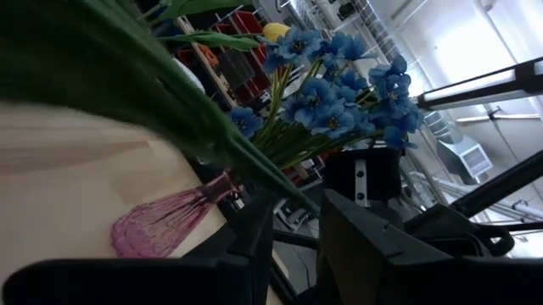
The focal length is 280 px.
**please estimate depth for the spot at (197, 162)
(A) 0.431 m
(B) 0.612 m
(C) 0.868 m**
B

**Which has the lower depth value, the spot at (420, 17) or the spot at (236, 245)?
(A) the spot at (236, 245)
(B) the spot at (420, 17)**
A

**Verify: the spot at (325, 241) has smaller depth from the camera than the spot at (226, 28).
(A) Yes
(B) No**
A

